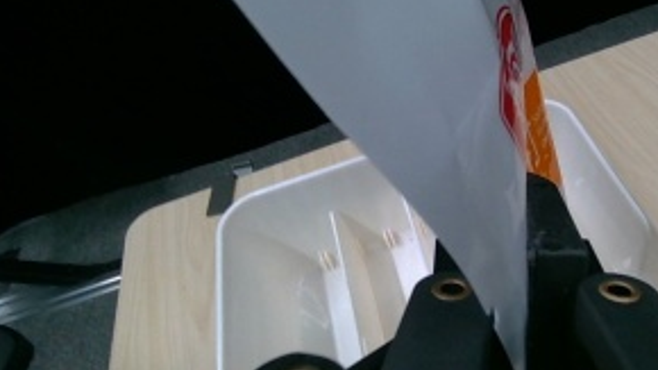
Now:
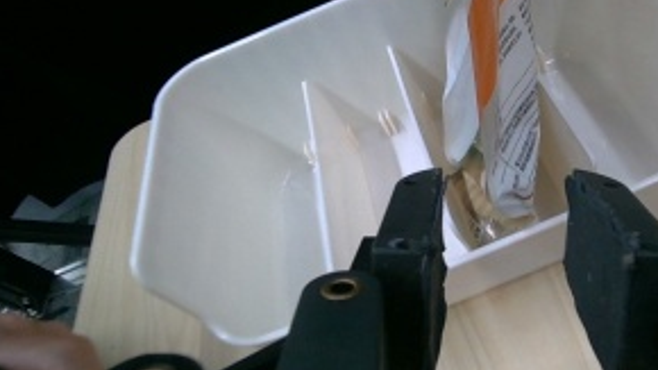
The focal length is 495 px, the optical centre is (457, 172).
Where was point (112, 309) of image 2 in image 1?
out of view
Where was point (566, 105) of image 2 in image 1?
hidden
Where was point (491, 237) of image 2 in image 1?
hidden
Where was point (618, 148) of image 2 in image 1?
hidden
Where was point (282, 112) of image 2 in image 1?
[307, 230]
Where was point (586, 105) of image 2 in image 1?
hidden
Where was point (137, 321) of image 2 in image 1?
out of view
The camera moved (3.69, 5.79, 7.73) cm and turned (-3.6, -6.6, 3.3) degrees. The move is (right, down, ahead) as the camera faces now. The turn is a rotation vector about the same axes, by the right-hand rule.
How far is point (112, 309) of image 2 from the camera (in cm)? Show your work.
In image 1: out of view, so can't triangulate
Depth by eye: about 29.3 cm
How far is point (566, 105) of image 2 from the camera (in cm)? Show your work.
In image 1: hidden, so can't triangulate
Depth by eye: about 29.1 cm
